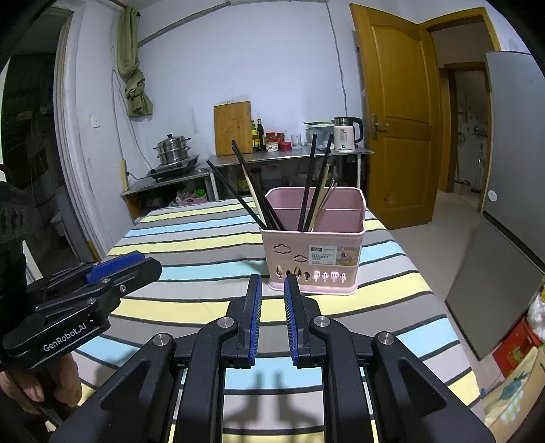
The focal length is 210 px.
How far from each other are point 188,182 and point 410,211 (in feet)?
6.138

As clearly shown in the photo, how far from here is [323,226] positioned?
0.306m

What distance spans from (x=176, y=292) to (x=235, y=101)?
5.301 feet

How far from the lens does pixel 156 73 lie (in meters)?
1.257

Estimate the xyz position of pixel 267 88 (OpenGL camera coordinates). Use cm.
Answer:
(-2.5, 113.4, -142.5)

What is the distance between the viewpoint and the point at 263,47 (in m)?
1.242

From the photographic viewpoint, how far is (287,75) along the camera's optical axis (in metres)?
1.370

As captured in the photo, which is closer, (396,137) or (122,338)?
(122,338)

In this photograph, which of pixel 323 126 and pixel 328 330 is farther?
pixel 323 126

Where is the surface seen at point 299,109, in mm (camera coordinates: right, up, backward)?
(239, 974, -1510)

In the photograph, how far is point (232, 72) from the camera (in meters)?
1.347

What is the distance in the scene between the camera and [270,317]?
11.14 inches

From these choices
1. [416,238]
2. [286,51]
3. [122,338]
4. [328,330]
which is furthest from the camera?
[416,238]

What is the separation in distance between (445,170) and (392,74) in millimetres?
1895

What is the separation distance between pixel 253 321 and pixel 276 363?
18.3 cm

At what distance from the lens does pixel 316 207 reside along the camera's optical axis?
25.1 centimetres

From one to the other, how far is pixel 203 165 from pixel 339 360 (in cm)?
144.7

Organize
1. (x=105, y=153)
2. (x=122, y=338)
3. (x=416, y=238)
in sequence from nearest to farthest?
(x=122, y=338) → (x=105, y=153) → (x=416, y=238)

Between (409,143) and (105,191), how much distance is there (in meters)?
2.294

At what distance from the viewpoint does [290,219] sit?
0.317 m

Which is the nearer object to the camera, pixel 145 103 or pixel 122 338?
pixel 122 338

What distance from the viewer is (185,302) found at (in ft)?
1.057

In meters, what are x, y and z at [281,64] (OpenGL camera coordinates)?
(0.086, 1.333, -1.321)
